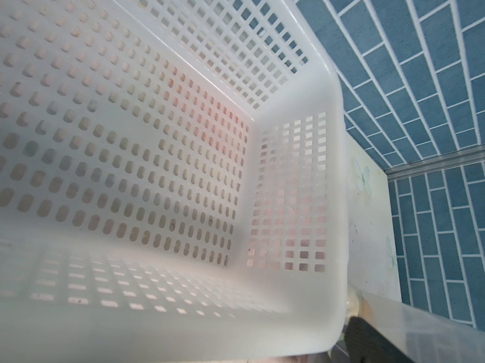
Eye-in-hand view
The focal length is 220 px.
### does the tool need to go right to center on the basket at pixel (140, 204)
no

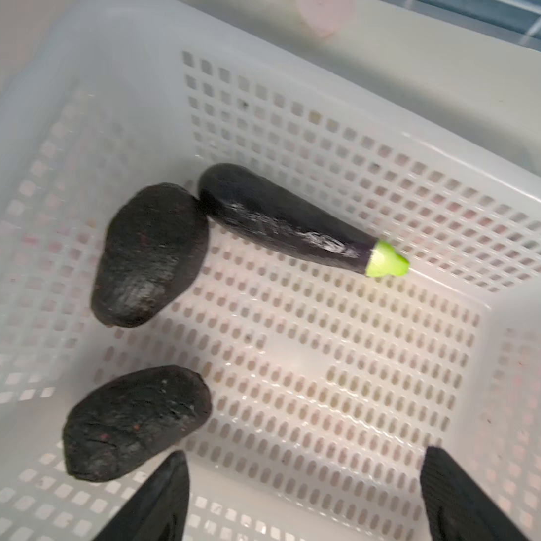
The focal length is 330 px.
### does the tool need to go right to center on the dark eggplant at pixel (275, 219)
no

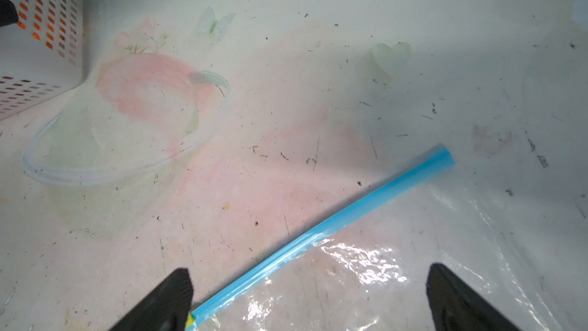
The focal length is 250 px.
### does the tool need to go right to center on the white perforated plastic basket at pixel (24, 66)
no

